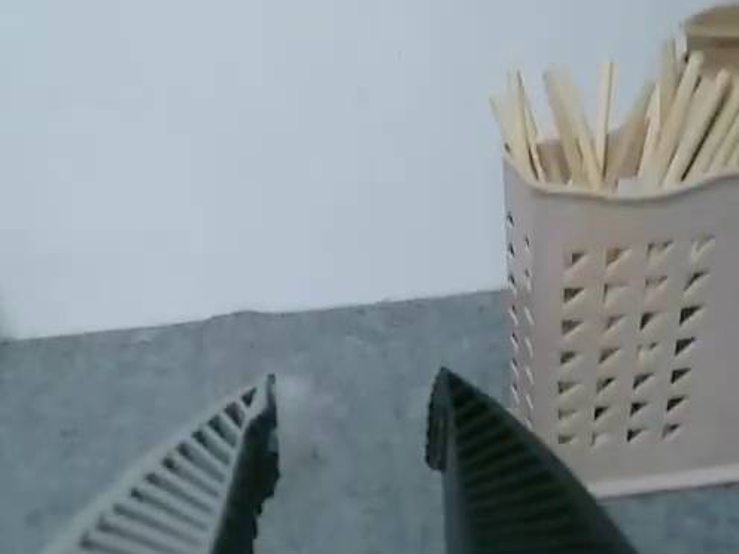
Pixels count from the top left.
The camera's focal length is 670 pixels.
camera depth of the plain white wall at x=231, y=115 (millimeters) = 452
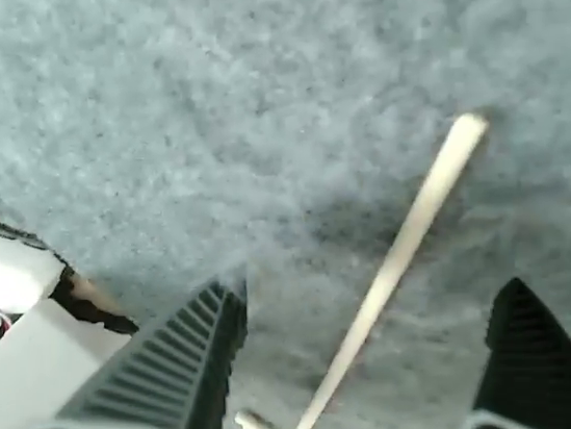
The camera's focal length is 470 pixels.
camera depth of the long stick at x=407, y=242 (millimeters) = 126
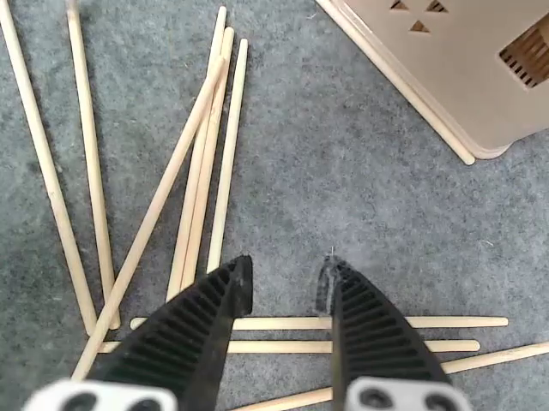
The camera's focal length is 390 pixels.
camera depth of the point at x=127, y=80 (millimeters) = 202
